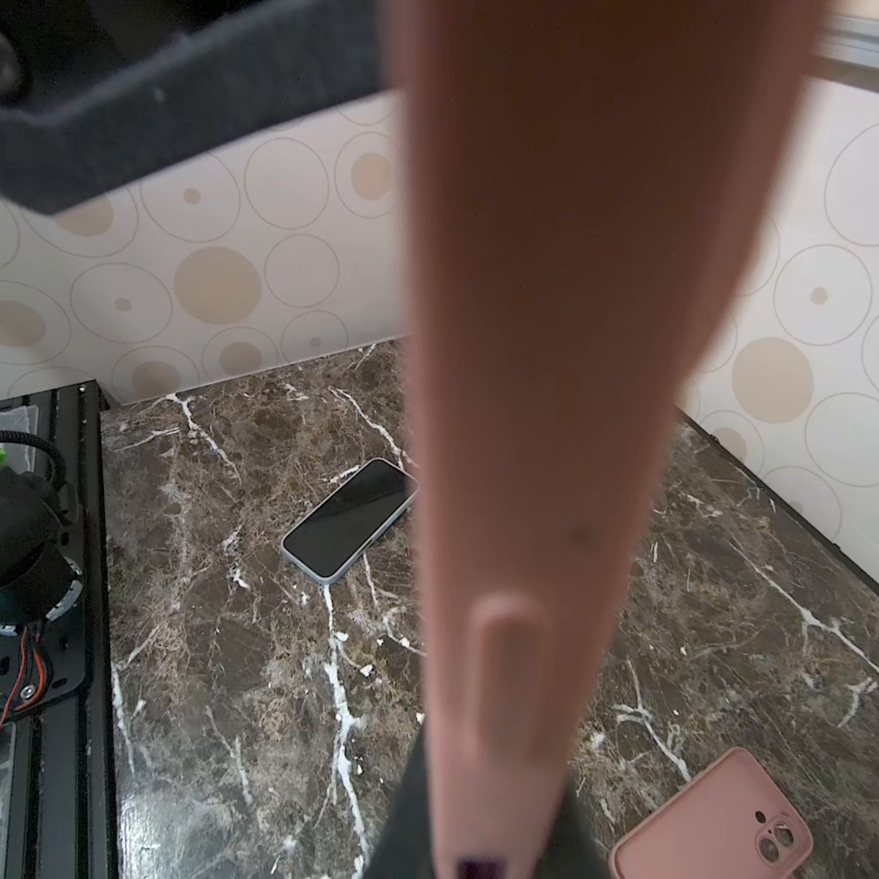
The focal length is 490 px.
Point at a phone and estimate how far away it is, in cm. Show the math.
Location: (327, 541)
Edge pixels: (301, 568), (400, 468)
Span in the image = √((400 − 301)² + (568 − 468)²) = 141 px
Physical span ≈ 15.1 cm
Depth = focal length × physical span ÷ span in the image = 490 × 15.1 ÷ 141 = 52.5 cm
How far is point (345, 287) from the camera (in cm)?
76.0
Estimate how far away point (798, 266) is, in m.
0.565
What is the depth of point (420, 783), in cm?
7.0
